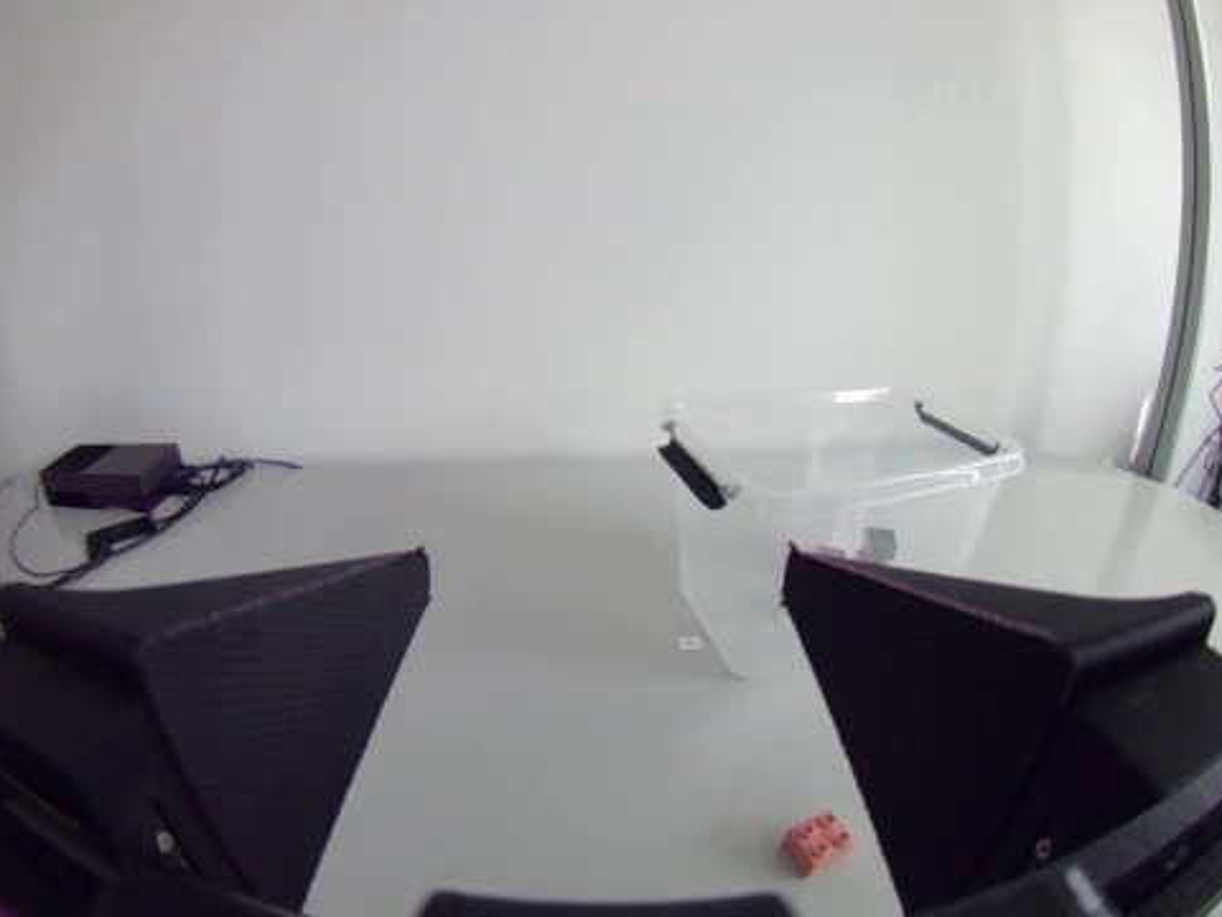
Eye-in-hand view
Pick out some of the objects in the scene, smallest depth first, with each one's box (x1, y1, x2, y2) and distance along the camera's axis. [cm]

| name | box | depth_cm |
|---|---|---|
| red toy brick | [782, 813, 853, 876] | 24.8 |
| clear plastic box | [662, 387, 1023, 675] | 53.1 |

